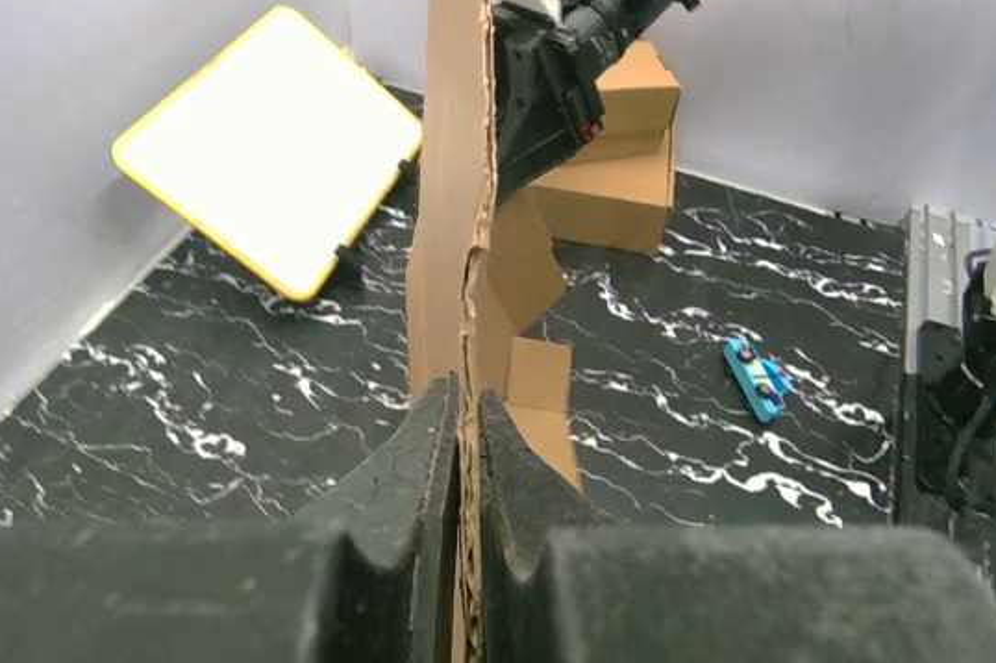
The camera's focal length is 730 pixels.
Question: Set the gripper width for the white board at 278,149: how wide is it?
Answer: 0.211 meters.

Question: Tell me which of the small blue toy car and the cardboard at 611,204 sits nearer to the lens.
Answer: The small blue toy car.

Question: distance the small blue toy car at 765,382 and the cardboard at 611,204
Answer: 0.228 meters.

